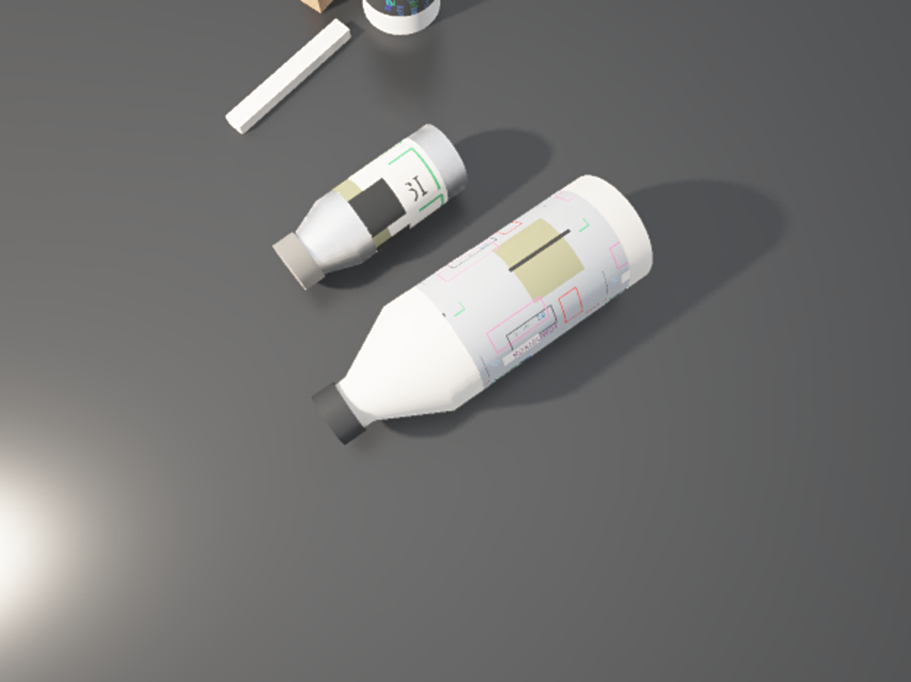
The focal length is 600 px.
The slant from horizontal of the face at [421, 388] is 47 deg.
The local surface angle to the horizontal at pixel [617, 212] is 4 deg.
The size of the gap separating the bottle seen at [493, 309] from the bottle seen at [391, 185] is 1.4 inches.
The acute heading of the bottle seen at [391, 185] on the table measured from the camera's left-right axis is 39 deg.
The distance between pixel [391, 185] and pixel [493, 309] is 3.8 inches.
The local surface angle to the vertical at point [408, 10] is 1 deg.
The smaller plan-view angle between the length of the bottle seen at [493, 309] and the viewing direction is 51 deg.
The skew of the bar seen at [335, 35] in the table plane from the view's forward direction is 39 deg.
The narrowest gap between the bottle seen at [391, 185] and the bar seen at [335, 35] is 3.3 inches.
